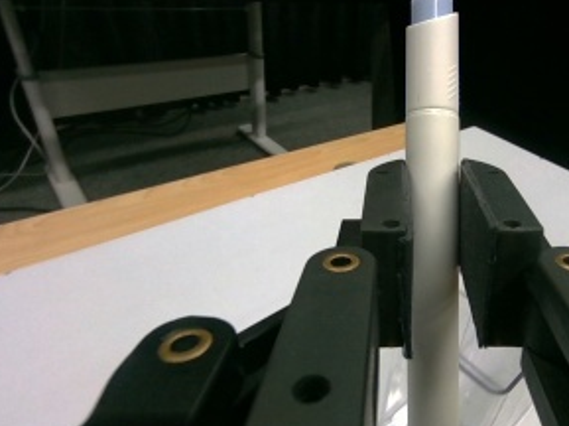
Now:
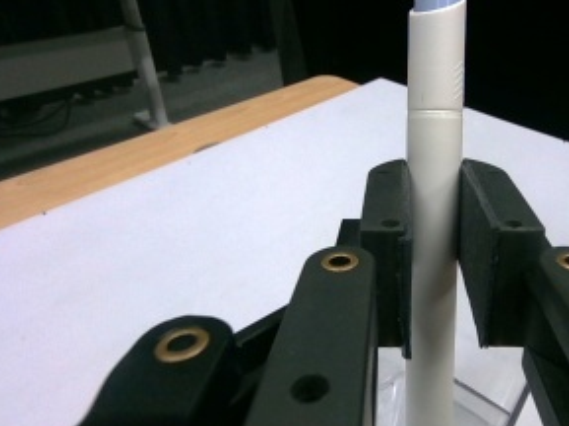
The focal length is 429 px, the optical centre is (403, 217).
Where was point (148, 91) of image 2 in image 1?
[255, 108]
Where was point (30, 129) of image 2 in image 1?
[156, 129]
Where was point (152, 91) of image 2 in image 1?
[258, 109]
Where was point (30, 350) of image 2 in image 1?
[260, 277]
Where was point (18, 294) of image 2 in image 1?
[246, 245]
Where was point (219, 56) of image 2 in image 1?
[313, 82]
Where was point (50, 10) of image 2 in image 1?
[191, 36]
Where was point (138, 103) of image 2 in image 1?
[244, 117]
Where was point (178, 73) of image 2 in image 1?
[277, 95]
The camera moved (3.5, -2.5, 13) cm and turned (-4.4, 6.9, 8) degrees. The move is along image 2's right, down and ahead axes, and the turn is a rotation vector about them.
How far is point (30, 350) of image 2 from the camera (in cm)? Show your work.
In image 1: (260, 277)
Lens distortion: small
With the camera's turn undone = (260, 277) rotated by (4.4, -6.9, -8) degrees = (210, 270)
Disparity in x = 210 - 30 = 180 px
Pixels from centre = 210 - 403 = -193 px
Depth = (focal length * move right - pixels from centre * move ahead) / disparity = (429 * 3.5 - (-193) * 13) / 180 = (1501.5 - (-2509)) / 180 = 4010.5 / 180 = 22.3 cm
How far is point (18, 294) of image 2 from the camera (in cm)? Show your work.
In image 1: (246, 245)
Lens distortion: small
With the camera's turn undone = (246, 245) rotated by (4.4, -6.9, -8) degrees = (189, 239)
Disparity in x = 189 - 18 = 171 px
Pixels from centre = 189 - 403 = -214 px
Depth = (focal length * move right - pixels from centre * move ahead) / disparity = (429 * 3.5 - (-214) * 13) / 171 = (1501.5 - (-2782)) / 171 = 4283.5 / 171 = 25.0 cm
